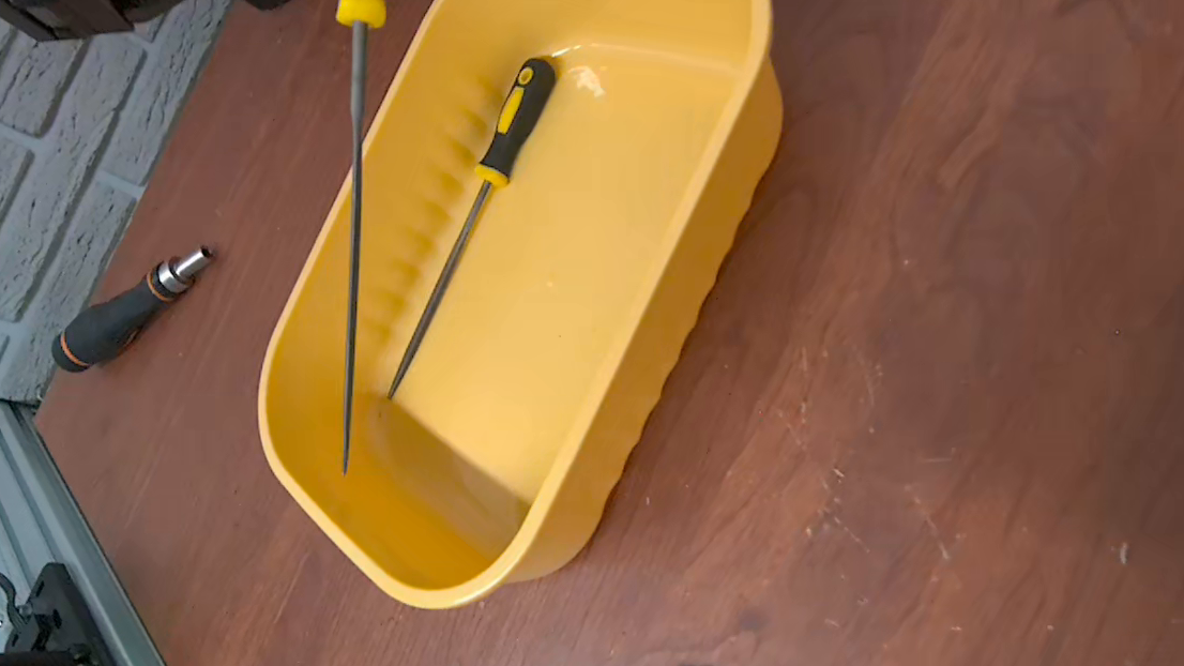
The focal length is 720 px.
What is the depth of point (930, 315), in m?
0.236
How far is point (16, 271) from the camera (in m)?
0.591
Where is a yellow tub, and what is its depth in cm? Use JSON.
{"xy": [463, 509], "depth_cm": 31.3}
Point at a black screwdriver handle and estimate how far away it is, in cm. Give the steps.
Position in the image: (527, 97)
Edge pixels: (486, 181), (545, 60)
Apparent size = √((545 - 486)² + (181 - 60)²) = 135 px
True size ≈ 6.1 cm
Distance from the camera = focal length · true size / apparent size = 720 · 6.1 / 135 = 32.5 cm
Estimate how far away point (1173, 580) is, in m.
0.187
